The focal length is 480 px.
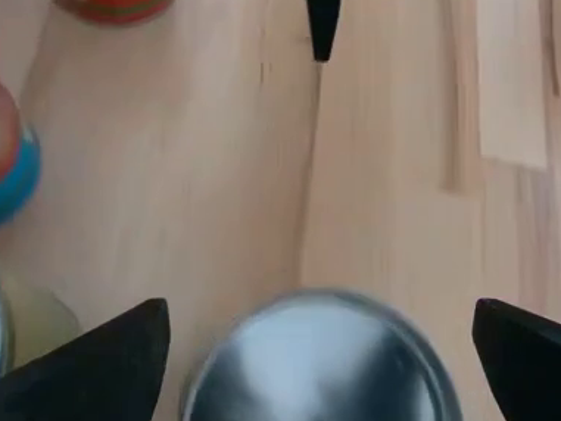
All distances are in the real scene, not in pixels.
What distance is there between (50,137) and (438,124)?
0.199 meters

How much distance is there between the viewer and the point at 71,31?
0.240 metres

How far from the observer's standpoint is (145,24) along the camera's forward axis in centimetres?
25.0

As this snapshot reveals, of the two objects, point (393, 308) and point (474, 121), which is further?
point (474, 121)

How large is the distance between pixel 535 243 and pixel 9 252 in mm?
258

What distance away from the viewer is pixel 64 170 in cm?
21.7

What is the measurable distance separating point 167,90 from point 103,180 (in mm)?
56

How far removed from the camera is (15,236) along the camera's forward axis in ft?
0.667

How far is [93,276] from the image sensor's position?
0.670 feet

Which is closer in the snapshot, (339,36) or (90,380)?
(90,380)

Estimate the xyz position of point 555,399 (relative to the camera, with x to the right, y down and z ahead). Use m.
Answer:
(0.047, 0.032, 0.078)

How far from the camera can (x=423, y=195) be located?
0.250 metres

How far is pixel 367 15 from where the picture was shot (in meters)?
0.282

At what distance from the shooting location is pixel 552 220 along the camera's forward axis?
0.261m

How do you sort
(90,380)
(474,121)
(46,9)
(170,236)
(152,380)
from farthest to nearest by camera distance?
(474,121)
(46,9)
(170,236)
(152,380)
(90,380)

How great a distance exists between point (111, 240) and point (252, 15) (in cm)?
14.5

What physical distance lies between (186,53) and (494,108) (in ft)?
0.578

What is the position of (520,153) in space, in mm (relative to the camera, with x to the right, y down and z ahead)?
(137, -32, 271)

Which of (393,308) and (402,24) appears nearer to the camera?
(393,308)

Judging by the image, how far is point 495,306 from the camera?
0.099 metres

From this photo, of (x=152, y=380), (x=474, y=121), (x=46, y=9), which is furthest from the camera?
(x=474, y=121)

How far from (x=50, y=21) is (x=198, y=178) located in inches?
4.29

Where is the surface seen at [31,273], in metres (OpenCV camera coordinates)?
(-0.105, 0.027, 0.200)
